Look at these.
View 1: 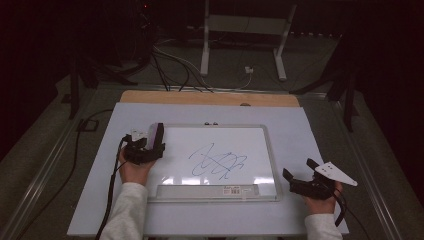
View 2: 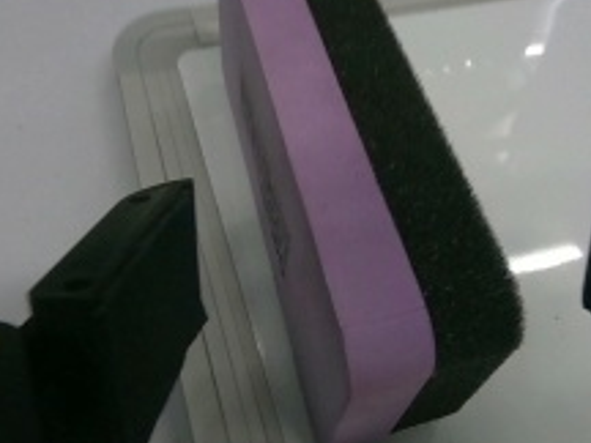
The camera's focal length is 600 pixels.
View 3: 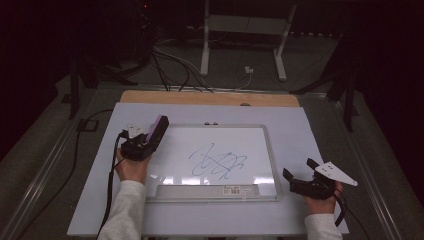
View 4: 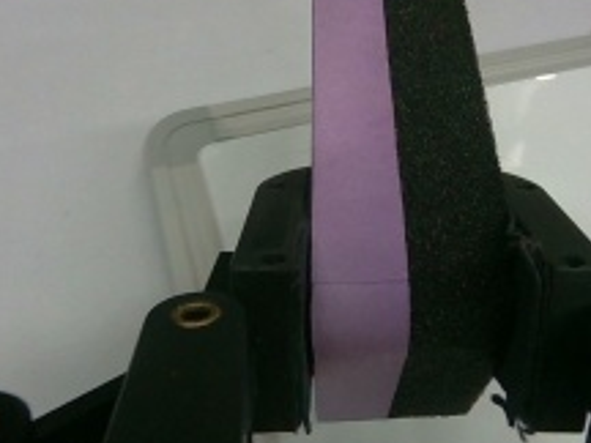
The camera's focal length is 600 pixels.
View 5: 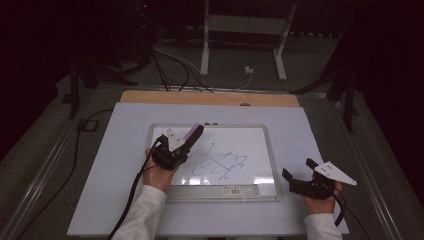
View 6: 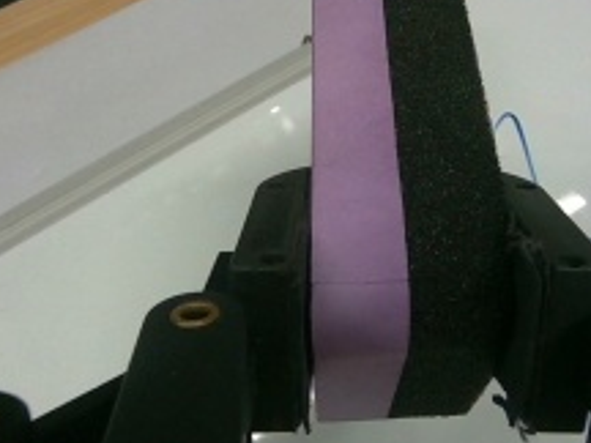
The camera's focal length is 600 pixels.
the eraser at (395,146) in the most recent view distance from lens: 0.078 meters.
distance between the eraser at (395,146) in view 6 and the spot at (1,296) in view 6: 0.185 meters.
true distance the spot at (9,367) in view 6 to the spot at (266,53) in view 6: 0.167 meters.
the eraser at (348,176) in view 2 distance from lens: 0.095 meters.
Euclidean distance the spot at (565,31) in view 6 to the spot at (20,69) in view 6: 0.262 meters.
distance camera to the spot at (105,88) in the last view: 0.286 meters.
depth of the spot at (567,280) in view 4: 0.069 meters.
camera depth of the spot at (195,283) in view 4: 0.179 meters.
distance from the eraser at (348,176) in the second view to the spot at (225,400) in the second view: 0.058 meters.
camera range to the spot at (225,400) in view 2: 0.125 meters.
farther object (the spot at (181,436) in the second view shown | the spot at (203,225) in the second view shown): The spot at (203,225) in the second view shown.
